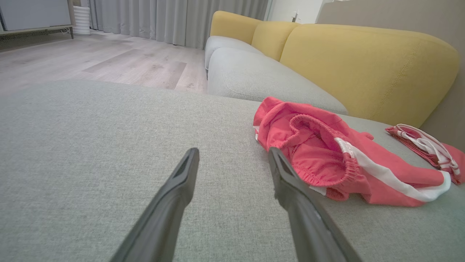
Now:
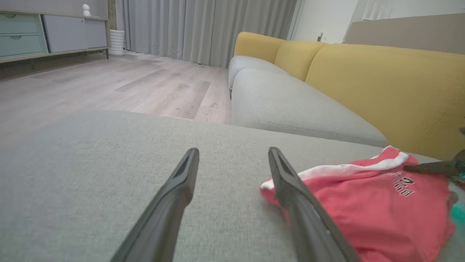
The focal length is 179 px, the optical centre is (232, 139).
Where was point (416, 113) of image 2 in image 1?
[372, 85]
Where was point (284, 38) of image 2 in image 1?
[261, 18]
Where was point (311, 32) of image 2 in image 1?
[286, 13]
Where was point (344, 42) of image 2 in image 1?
[316, 22]
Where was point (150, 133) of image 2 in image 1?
[120, 95]
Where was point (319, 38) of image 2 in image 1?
[293, 19]
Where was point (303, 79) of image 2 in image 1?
[278, 59]
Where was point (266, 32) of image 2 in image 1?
[242, 12]
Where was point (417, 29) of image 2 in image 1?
[380, 9]
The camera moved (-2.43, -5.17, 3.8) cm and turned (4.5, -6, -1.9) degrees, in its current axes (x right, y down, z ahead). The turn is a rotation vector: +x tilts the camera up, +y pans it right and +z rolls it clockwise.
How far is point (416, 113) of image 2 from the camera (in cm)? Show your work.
Same point in image 1: (372, 85)
Lens distortion: too large to triangulate
Depth: about 61.8 cm
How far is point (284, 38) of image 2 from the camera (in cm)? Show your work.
Same point in image 1: (261, 18)
Lens distortion: small
Without the rotation = (261, 18) rotated by (-4.5, 6, 1.9) degrees = (282, 36)
Parallax in x = 282 - 284 = -2 px, too small to triangulate
Depth: about 328.4 cm
